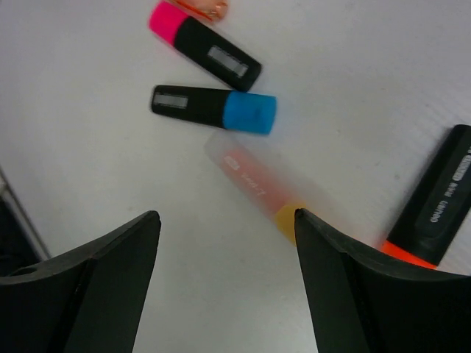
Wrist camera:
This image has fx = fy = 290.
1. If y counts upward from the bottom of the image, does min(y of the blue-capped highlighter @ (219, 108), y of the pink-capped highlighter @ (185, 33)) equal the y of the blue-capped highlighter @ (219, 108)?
yes
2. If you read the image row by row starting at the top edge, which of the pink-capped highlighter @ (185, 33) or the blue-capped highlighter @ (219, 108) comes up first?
the pink-capped highlighter
